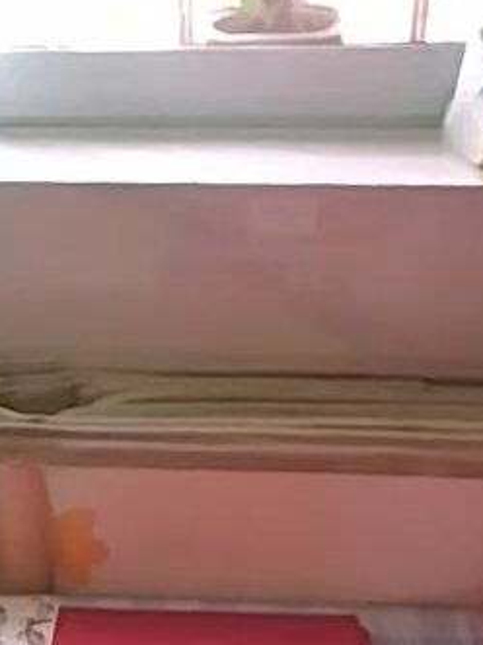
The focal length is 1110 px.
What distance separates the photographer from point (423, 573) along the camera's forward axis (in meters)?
0.68

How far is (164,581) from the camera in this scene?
0.67 metres

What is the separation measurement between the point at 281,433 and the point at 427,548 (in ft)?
0.38

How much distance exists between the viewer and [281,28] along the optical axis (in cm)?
94.5

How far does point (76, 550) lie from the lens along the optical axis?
0.66 m

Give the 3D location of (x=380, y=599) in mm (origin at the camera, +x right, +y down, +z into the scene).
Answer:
(83, 167, 676)

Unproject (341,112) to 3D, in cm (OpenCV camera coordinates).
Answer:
(8.0, -17.0, 92.5)

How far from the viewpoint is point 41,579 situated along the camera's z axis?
679 millimetres

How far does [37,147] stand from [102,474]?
0.27 m

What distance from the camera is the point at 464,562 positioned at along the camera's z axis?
2.209ft

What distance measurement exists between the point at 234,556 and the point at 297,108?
0.41 m

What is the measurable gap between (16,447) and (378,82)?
45.3cm

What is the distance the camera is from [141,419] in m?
0.66

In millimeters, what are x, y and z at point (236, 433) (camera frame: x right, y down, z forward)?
(-3, 65, 650)

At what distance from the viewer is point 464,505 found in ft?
2.21

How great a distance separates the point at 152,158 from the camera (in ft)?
2.59
